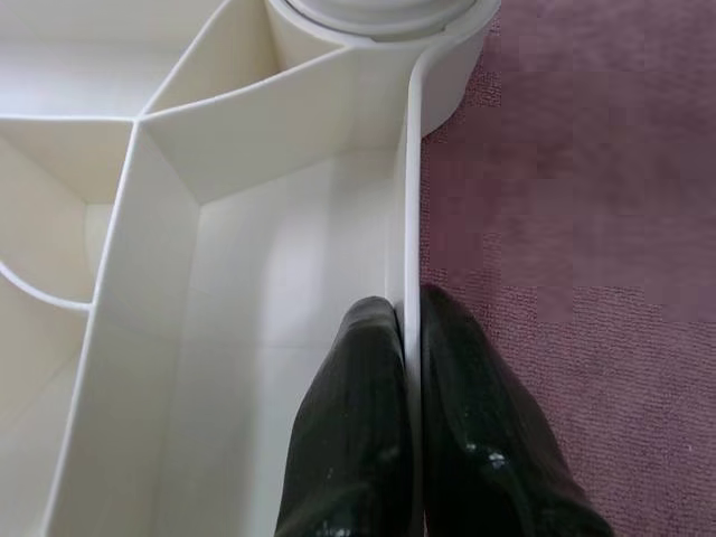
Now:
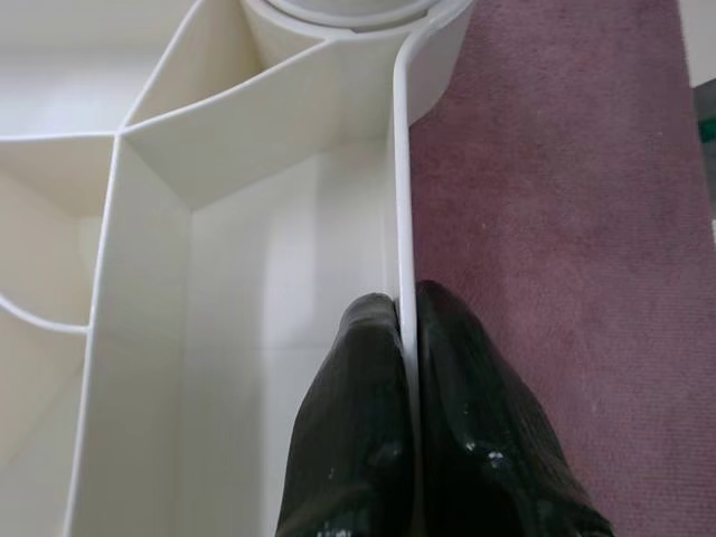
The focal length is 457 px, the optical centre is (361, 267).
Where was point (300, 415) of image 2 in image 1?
on the gripper
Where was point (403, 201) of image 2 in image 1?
moved
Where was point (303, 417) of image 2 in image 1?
on the gripper
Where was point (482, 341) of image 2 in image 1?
on the gripper
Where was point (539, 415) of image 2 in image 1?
on the gripper
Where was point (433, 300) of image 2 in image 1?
on the gripper
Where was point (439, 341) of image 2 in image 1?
on the gripper
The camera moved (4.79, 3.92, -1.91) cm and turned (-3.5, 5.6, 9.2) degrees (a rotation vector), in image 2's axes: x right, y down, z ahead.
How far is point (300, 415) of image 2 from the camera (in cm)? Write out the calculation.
Match in image 1: it moves with the camera, so can't triangulate
Estimated depth: about 6.8 cm
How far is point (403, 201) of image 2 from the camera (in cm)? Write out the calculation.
Match in image 1: it moved, so can't triangulate
Estimated depth: about 8.6 cm
